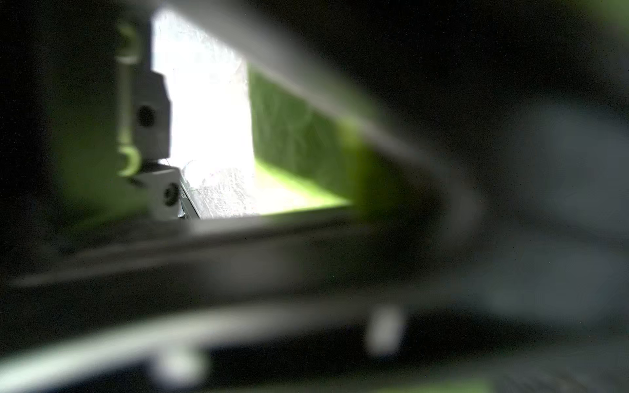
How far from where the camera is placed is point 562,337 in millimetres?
30

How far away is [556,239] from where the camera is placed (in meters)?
0.030

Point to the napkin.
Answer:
[296,136]

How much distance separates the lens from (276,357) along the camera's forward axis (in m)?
0.031

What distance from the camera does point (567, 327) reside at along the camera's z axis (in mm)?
30

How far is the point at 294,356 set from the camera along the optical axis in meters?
0.032
